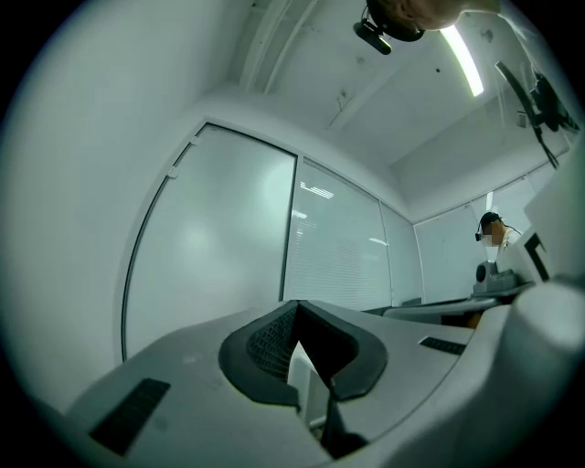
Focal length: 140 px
**Question:** Tell me the distance from the camera to the point at (313, 128). In centimeters, please.
**Answer:** 151 centimetres

**Question:** From where this photo was taken, how far away is the point at (204, 268)? In centimeters, please.
**Answer:** 65 centimetres

**Question:** Depth estimate for the point at (328, 125), please. In centimeters, please.
**Answer:** 165 centimetres

**Question:** How far off is the point at (259, 150) from whoever took this picture? In centimeters, please.
**Answer:** 104 centimetres

**Question:** camera to the point at (333, 135) distance pls
In centimeters, please.
**Answer:** 169 centimetres

**Question:** Give me the depth of the point at (412, 176). In centimeters, please.
**Answer:** 221 centimetres

**Question:** Now find how far the point at (412, 176) is from the point at (292, 106). In centimeters, please.
**Answer:** 260 centimetres

